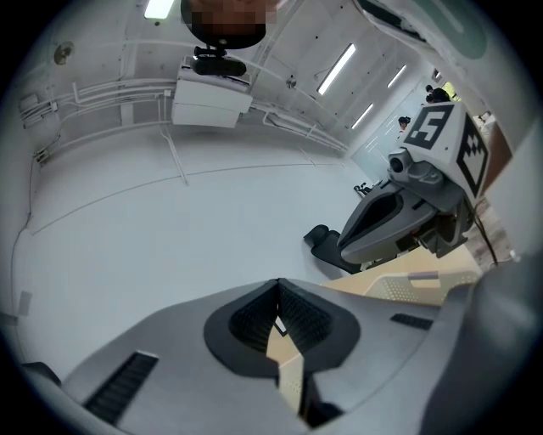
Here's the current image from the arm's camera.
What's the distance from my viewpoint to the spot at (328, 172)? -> 272.7 cm
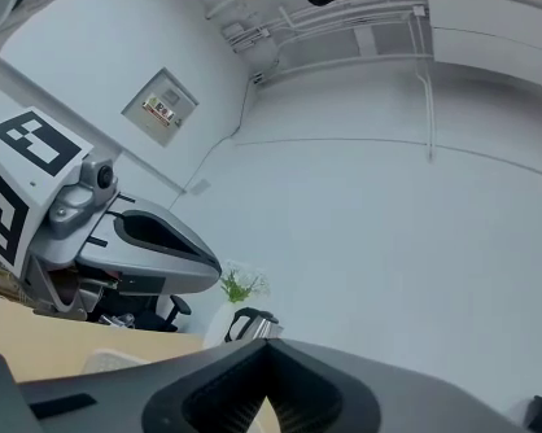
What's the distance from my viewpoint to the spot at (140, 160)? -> 140.4 cm
